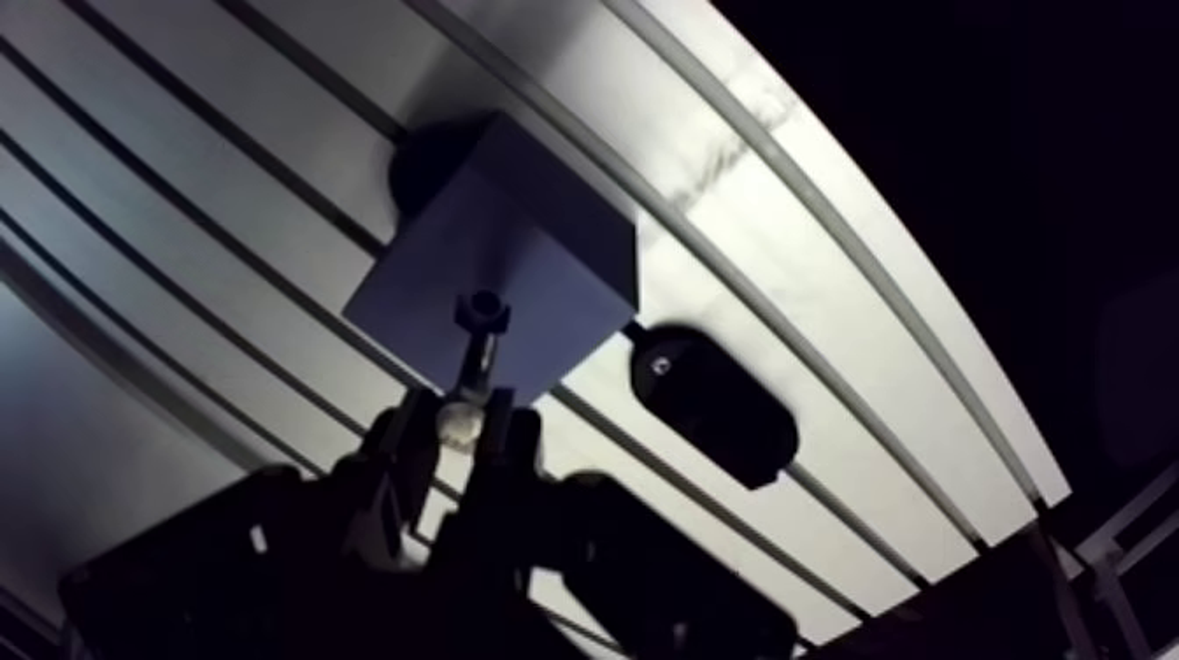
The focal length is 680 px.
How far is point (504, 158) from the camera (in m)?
0.220
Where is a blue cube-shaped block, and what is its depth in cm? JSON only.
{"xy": [513, 232], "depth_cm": 20.8}
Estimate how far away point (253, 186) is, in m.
0.276
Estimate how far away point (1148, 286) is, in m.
0.692
